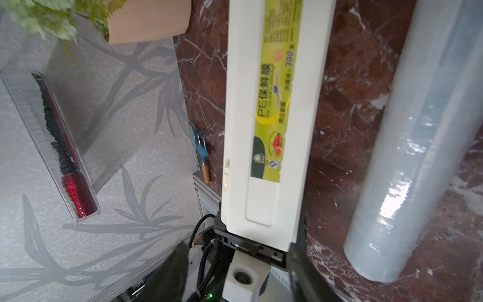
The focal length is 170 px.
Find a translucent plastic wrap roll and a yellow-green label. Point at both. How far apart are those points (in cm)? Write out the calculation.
Translucent plastic wrap roll: at (433, 114), depth: about 13.2 cm
Yellow-green label: at (282, 10), depth: about 13.1 cm
Gap across the image: about 14.0 cm
Depth gap = 13.2 - 13.1 = 0.1 cm
Distance = sqrt(gap across the image^2 + depth gap^2) = sqrt(14.0^2 + 0.1^2) = 14.0 cm
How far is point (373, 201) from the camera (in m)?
0.187
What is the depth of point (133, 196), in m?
0.639
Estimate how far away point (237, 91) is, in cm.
16.0
